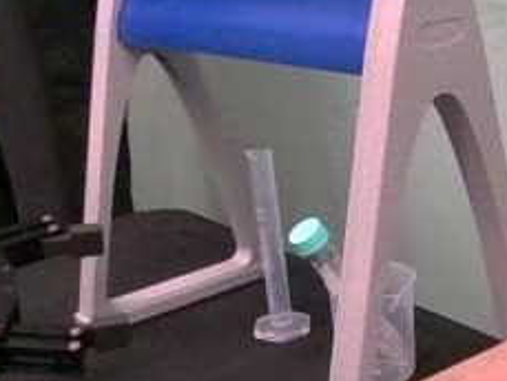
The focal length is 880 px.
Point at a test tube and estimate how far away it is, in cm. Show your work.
Pixel: (280, 326)
Endpoints: (275, 177), (281, 341)
Size in pixels = sqrt((281 - 275)^2 + (341 - 177)^2) = 164 px
Physical size: about 11.6 cm
Depth = focal length * physical size / size in pixels = 880 * 11.6 / 164 = 62.2 cm
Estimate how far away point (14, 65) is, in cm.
91.2
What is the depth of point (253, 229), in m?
0.712
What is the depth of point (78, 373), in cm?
42.4
